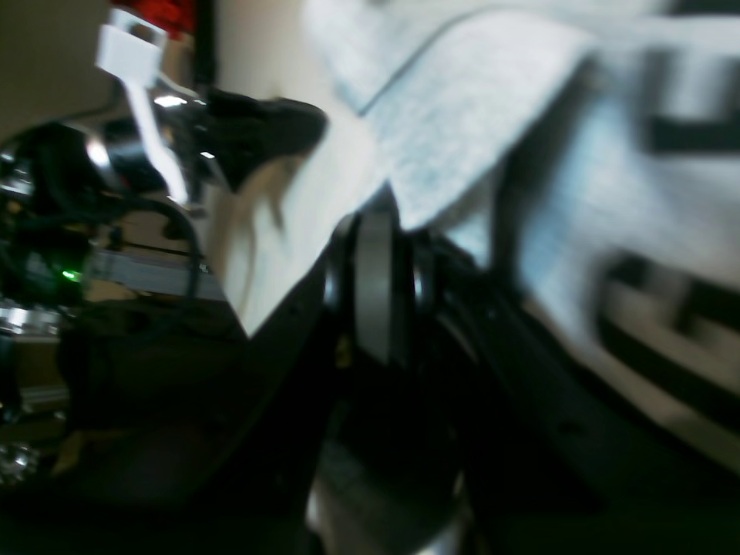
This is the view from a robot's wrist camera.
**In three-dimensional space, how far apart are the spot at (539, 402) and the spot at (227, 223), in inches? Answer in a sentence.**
A straight line from the spot at (539, 402) to the spot at (227, 223) would be 19.8 inches long.

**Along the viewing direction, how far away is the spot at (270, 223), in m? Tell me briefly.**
The spot at (270, 223) sits 0.404 meters from the camera.

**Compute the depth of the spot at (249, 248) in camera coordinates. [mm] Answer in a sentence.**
The estimated depth of the spot at (249, 248) from the camera is 441 millimeters.

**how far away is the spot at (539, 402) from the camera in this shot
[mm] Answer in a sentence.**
The estimated depth of the spot at (539, 402) from the camera is 61 millimeters.

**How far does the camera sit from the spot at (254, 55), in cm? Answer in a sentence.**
Relative to the camera, the spot at (254, 55) sits at a depth of 52.1 centimeters.

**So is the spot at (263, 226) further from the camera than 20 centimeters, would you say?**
Yep

